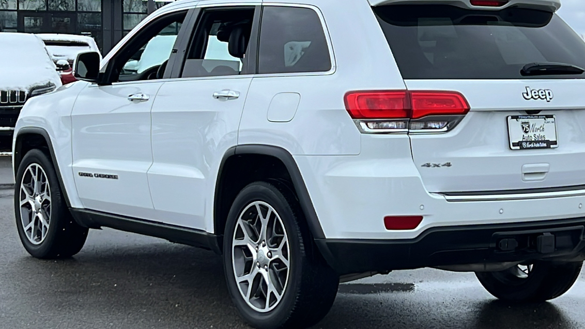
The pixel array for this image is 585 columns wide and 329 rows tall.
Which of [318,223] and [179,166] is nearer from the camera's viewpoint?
[318,223]

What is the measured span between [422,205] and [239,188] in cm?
126

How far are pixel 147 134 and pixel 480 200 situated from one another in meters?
2.25

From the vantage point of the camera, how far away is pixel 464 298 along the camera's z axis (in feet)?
19.3

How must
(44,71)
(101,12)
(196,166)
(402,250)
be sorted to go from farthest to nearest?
(101,12), (44,71), (196,166), (402,250)

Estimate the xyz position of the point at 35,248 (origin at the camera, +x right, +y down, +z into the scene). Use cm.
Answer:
(-184, 60, 700)

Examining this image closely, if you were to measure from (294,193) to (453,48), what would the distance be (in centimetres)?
108

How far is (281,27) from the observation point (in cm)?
517

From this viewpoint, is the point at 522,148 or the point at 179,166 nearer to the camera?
the point at 522,148

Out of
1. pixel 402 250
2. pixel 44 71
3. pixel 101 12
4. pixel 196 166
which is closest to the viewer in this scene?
pixel 402 250

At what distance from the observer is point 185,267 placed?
6.77 metres

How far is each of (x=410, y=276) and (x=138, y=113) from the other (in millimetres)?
2127

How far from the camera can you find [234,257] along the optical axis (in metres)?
5.21

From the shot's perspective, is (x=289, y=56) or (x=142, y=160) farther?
(x=142, y=160)

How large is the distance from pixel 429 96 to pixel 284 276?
4.10ft

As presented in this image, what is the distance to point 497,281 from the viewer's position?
19.1 feet

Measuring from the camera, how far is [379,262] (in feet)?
14.8

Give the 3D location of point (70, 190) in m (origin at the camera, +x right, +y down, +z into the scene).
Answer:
(-1.52, 0.18, 6.67)

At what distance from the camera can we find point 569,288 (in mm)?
5661

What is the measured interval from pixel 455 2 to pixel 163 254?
3394mm

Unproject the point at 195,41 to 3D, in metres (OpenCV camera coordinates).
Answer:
(-0.58, -0.73, 5.74)

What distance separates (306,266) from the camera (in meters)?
4.73

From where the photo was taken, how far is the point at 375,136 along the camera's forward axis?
4.41 m
